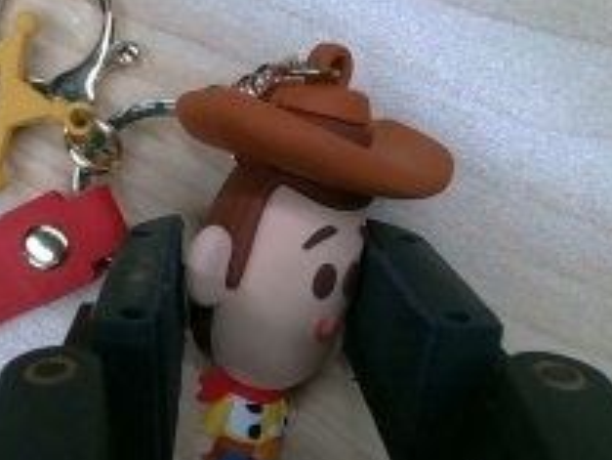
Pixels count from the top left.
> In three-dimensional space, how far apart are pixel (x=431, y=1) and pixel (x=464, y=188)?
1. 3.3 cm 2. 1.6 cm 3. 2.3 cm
1.
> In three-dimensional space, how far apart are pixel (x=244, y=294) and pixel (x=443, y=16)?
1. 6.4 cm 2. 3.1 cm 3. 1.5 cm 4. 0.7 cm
1.
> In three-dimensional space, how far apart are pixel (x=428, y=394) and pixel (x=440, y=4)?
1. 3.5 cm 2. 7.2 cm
2.
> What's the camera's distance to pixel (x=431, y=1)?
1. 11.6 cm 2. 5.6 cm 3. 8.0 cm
1.
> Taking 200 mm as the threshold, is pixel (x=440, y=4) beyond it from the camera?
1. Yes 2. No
2.
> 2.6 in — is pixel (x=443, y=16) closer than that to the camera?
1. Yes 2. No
2.
